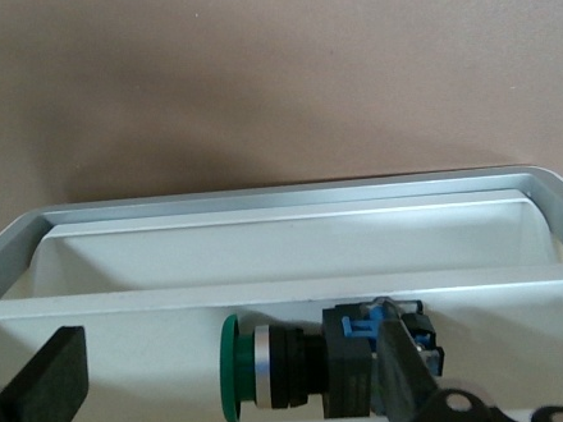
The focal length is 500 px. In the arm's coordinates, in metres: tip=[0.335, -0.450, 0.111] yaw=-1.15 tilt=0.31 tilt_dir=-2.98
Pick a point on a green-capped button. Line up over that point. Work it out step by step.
Green-capped button: at (275, 367)
Where the gripper would land: (235, 334)
Gap right in the image ≈ 0.014 m
Gap up in the image ≈ -0.014 m
Image right, in the arm's axes = (cos(yaw), sin(yaw)) = (cos(-1.15), sin(-1.15)) = (0.408, -0.913)
Image up, in the arm's axes = (-sin(yaw), cos(yaw)) = (0.913, 0.408)
Move = gap right × image right + gap up × image up = 0.014 × (0.408, -0.913) + (-0.014) × (0.913, 0.408) = (-0.007, -0.018) m
Target = tip + move = (0.335, -0.450) + (-0.007, -0.018) = (0.328, -0.468) m
Length of the move = √((-0.007)² + (-0.018)²) = 0.019 m
Already lined up (within 0.02 m)? 0.019 < 0.02, so yes
